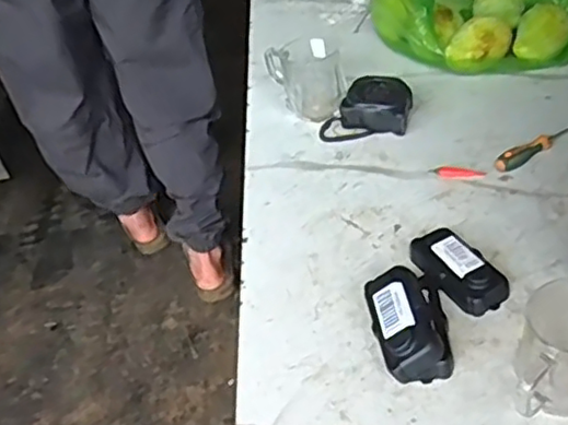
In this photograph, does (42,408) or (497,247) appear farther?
(42,408)

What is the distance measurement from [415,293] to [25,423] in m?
1.021

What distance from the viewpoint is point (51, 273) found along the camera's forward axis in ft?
5.518

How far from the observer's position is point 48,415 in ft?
4.494

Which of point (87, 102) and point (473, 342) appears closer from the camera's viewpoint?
point (473, 342)

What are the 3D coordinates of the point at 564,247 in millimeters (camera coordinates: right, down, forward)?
(277, 35, 657)

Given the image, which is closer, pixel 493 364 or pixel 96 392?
pixel 493 364

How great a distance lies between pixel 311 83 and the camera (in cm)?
89.2

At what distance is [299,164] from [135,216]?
884 millimetres

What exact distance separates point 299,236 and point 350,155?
149 mm

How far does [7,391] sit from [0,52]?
0.646m

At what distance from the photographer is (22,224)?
6.068 feet

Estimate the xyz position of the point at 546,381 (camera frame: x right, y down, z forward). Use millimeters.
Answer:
(195, 126, 491)

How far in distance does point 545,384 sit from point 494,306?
0.427 ft

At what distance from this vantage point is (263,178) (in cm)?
82.6

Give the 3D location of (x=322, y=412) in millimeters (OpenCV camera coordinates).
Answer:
(33, 165, 566)

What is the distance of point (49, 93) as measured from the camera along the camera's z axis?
4.392 ft

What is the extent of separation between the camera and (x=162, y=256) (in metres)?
1.671

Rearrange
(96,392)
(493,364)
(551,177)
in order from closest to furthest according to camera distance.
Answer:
(493,364)
(551,177)
(96,392)

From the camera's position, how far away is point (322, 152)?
2.789ft

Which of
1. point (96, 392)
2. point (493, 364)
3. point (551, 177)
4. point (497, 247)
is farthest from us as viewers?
point (96, 392)

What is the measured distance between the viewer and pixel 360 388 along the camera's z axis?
0.575 m

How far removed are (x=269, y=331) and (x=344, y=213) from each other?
0.575 ft
